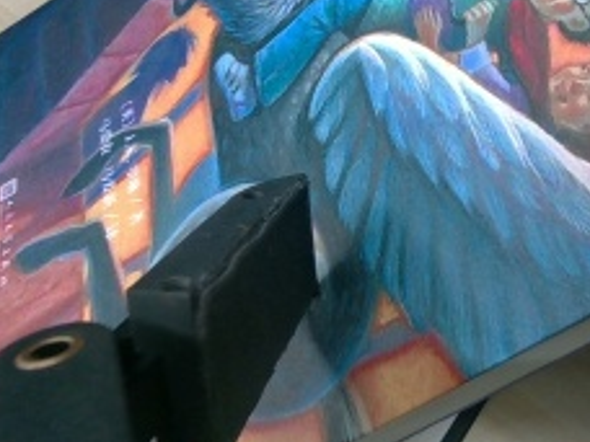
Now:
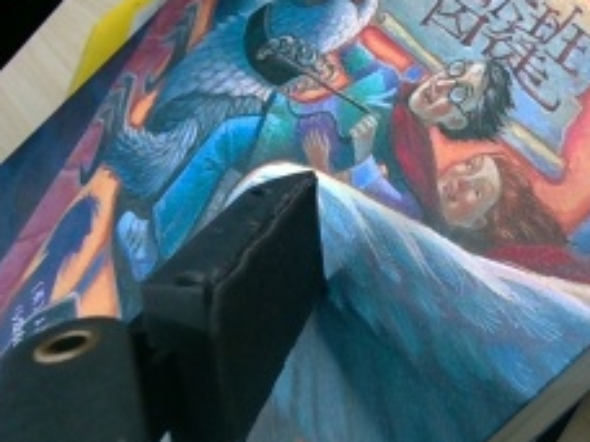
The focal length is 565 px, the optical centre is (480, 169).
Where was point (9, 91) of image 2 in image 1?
out of view
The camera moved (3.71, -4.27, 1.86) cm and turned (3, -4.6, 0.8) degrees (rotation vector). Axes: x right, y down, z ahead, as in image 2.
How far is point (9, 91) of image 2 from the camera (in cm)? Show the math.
Match in image 1: out of view, so can't triangulate
Estimated depth ≈ 39.4 cm
